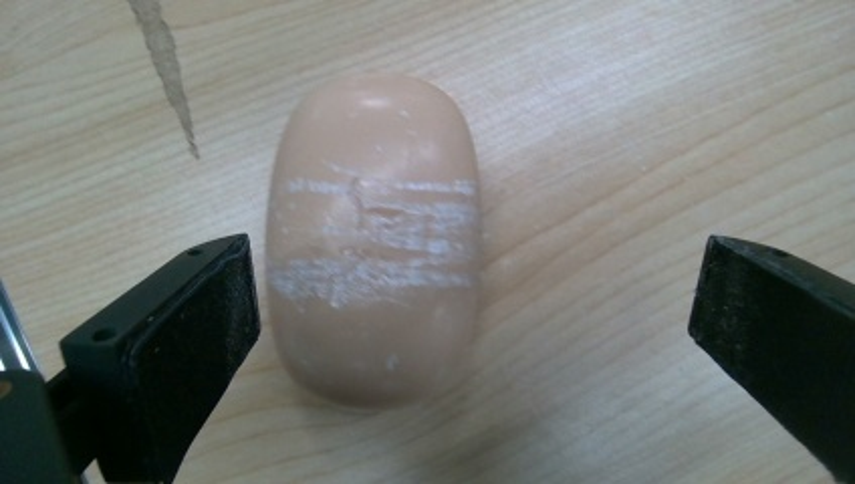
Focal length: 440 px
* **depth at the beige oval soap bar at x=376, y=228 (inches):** 4.4
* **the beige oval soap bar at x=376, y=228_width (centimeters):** 5.5
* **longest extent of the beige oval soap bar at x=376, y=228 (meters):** 0.090
